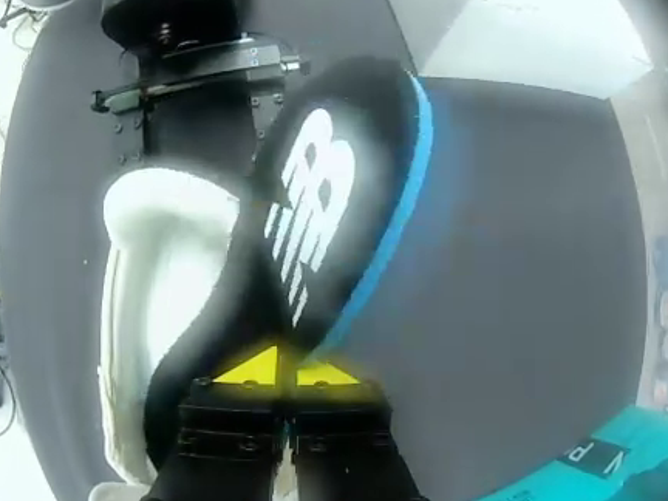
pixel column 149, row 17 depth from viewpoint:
10.7 centimeters.
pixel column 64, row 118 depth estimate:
19.4 centimeters.
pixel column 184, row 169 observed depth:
20.8 centimeters.
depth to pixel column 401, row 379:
21.9 centimeters.
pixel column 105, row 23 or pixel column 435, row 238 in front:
Pixel column 105, row 23.
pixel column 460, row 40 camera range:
18.7 centimeters.
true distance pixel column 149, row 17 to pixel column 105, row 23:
2.3 centimeters.
